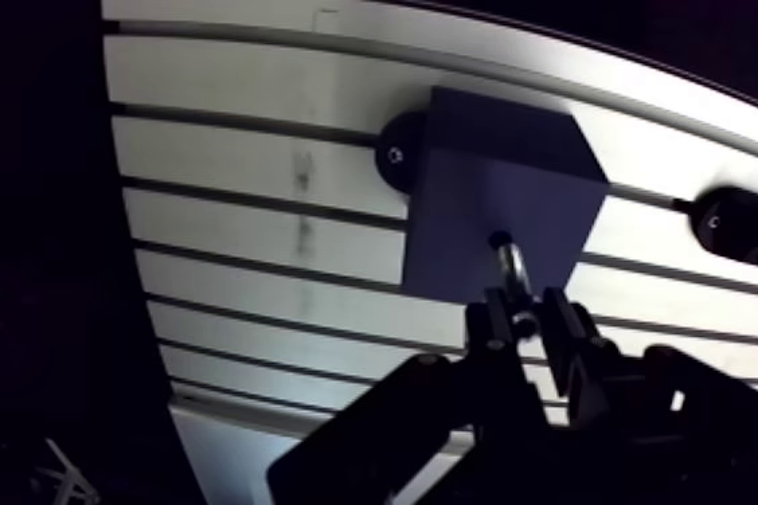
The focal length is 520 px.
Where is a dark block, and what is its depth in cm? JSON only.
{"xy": [512, 179], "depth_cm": 19.9}
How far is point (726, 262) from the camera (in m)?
0.308
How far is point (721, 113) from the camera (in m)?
0.244
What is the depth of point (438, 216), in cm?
21.0
